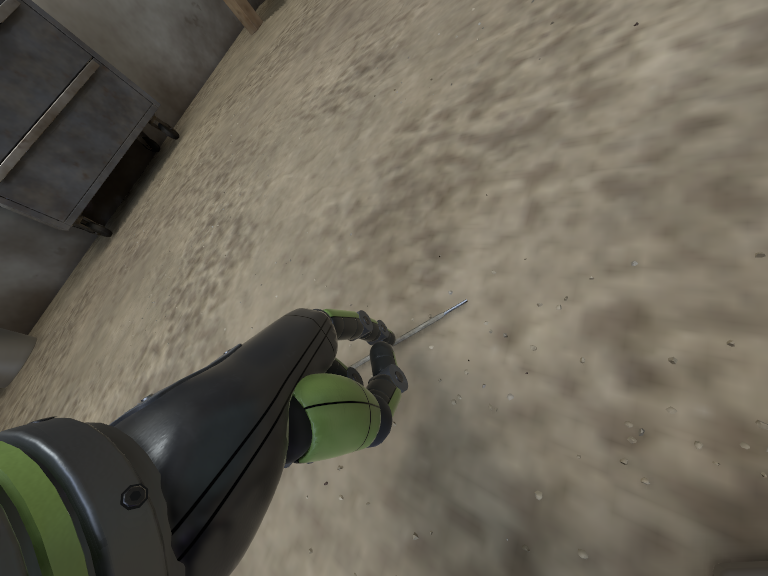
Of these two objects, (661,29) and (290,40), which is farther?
(290,40)

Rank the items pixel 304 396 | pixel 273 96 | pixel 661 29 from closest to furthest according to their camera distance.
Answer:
pixel 304 396 < pixel 661 29 < pixel 273 96

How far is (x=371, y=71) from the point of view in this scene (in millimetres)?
519

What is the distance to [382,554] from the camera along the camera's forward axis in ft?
0.619

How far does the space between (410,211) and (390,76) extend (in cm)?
31.7

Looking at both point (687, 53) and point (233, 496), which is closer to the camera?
point (233, 496)

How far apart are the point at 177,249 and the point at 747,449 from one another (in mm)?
898

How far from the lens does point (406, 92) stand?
1.382 feet

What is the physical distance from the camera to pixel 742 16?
0.688ft

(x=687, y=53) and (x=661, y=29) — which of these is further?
(x=661, y=29)

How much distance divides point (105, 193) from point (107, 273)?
0.850m

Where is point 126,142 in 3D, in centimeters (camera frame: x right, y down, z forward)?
(-111.5, -63.0, 119.9)

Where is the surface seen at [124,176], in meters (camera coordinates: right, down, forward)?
(-1.443, -0.620, 1.540)

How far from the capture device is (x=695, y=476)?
0.134 metres

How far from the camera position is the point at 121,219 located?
4.286ft

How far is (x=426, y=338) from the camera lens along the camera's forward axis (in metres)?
0.237

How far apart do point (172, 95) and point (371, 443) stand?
2.329 m

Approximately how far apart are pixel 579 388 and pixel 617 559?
7.9 cm

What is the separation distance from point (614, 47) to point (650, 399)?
1.024ft

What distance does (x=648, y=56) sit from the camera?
23.7 cm

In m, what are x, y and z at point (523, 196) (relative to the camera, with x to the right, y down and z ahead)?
(0.123, -0.081, 0.244)

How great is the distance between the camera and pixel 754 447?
0.128 meters

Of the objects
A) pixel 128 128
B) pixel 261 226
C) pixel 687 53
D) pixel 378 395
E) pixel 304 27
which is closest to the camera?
pixel 378 395
